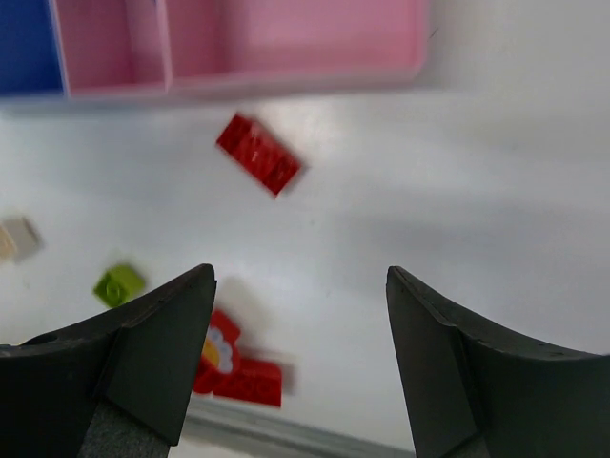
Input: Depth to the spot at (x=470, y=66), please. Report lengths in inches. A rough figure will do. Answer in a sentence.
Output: That's 10 in.
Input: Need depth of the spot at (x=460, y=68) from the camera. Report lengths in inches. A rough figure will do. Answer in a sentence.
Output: I'd say 10 in.
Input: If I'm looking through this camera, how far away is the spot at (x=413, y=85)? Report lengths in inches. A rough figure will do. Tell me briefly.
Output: Somewhere near 10 in.
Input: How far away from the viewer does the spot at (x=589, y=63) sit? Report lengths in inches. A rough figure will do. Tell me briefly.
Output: 9 in from the camera.
